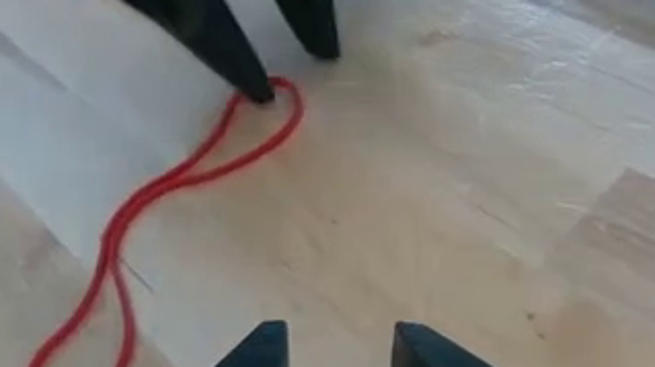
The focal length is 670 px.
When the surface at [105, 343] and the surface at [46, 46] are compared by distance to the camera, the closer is the surface at [105, 343].
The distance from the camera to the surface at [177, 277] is 216 mm.
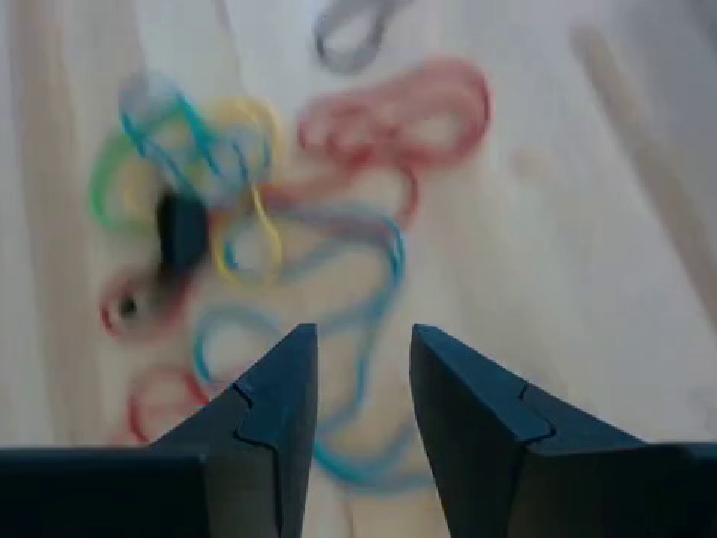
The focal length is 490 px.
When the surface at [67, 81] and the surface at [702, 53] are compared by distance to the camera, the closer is the surface at [702, 53].
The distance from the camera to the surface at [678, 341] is 165 mm.
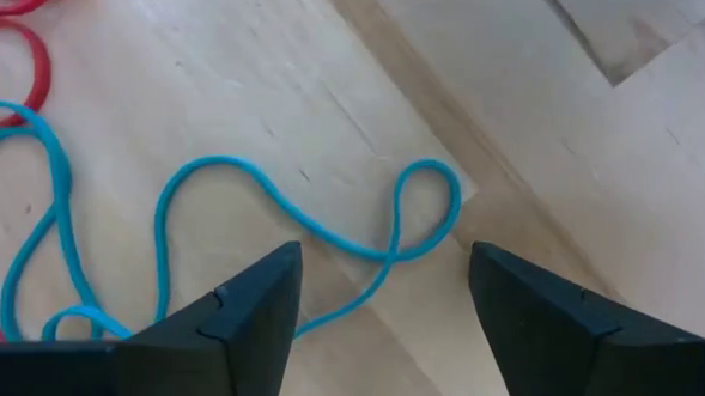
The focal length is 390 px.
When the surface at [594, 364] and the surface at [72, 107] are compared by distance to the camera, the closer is the surface at [594, 364].
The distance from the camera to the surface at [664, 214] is 102 mm.
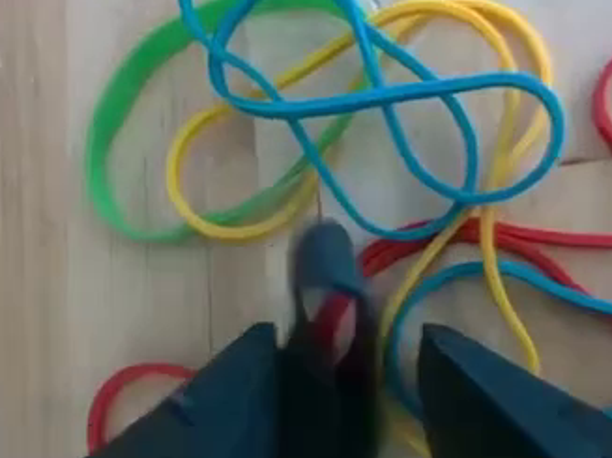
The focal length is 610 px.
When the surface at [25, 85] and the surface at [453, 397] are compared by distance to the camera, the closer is the surface at [453, 397].
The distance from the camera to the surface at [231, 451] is 63 mm.
